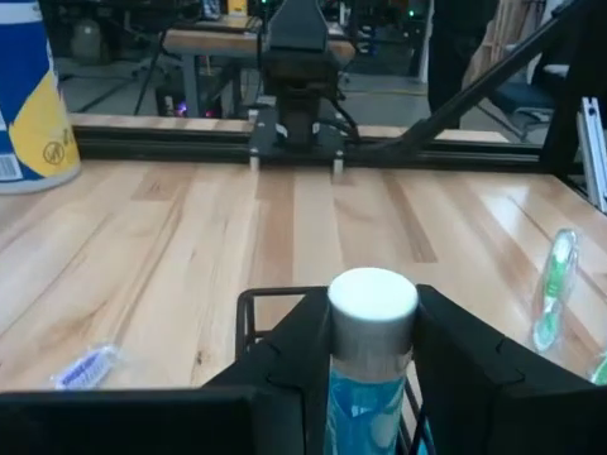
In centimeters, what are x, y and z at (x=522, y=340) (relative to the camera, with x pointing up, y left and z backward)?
(-8.1, -15.8, -28.1)

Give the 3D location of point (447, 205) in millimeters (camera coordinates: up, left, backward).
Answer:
(25, -165, -459)

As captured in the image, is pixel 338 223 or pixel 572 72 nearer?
pixel 338 223

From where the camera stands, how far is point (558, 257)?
0.350 meters

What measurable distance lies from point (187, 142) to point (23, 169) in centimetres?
18.2

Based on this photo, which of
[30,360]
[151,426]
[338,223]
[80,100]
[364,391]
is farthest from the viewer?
[80,100]

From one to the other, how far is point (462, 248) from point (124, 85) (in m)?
4.318

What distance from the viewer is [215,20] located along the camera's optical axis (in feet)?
6.533

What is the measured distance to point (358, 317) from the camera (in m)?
0.093

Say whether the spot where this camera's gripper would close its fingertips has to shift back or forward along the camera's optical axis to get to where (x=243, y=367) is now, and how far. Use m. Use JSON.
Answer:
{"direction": "back", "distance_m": 0.043}

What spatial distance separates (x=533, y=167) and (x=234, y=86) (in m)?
2.429

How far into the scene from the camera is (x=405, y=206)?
1.486ft

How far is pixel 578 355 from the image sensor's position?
10.56 inches

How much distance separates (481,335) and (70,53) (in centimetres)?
510.4

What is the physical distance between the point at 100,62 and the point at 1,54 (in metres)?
4.605

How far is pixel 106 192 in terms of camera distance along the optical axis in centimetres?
46.2

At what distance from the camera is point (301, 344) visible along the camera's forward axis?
7.2 centimetres

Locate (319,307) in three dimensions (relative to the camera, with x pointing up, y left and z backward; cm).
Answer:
(-1.8, -0.4, -9.1)

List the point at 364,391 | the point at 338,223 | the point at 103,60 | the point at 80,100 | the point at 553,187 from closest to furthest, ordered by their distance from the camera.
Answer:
the point at 364,391 < the point at 338,223 < the point at 553,187 < the point at 80,100 < the point at 103,60

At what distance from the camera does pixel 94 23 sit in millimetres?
4120

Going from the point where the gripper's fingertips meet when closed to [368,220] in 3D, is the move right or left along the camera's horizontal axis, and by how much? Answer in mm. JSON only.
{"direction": "right", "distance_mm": 50}

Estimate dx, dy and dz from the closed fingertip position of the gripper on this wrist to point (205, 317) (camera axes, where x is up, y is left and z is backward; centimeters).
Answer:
(-4.5, 8.8, -19.0)

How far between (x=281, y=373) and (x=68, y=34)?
5.056 metres

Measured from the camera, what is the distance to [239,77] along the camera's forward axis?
275.0 cm

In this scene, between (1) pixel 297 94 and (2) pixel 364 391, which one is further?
(1) pixel 297 94

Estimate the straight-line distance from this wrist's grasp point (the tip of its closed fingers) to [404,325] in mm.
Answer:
16

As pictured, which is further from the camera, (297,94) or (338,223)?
(297,94)
